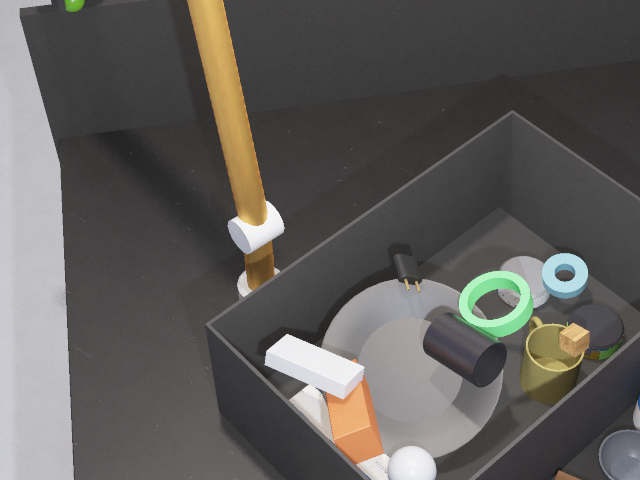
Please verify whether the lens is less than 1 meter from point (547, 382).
No
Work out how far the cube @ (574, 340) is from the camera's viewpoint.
1.67 meters
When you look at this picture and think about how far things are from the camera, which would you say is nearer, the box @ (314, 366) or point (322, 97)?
The box @ (314, 366)
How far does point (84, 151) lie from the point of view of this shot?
2.10 meters
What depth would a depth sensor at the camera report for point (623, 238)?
1.78 meters
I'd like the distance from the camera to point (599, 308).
1.81 meters
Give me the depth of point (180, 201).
2.02 meters
